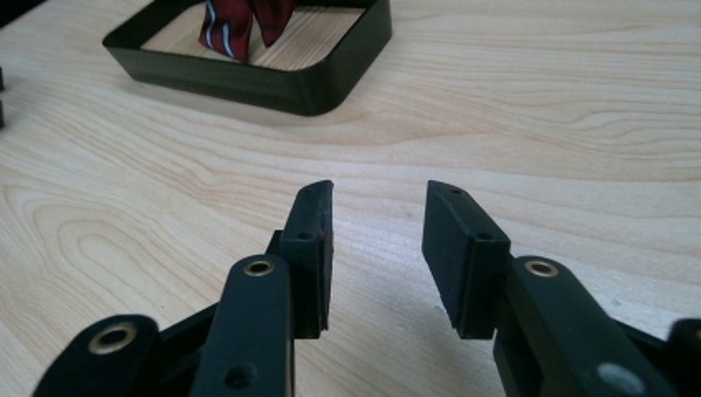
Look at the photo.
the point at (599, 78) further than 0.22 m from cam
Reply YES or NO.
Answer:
NO
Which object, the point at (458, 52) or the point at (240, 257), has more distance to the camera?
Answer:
the point at (458, 52)
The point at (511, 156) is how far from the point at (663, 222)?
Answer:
0.057 m
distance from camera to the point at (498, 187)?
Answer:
0.148 m
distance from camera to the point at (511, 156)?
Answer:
0.156 m
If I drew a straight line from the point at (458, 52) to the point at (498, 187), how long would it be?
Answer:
0.099 m
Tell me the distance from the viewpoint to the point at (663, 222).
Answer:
0.125 m
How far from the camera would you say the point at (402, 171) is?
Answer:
0.165 m
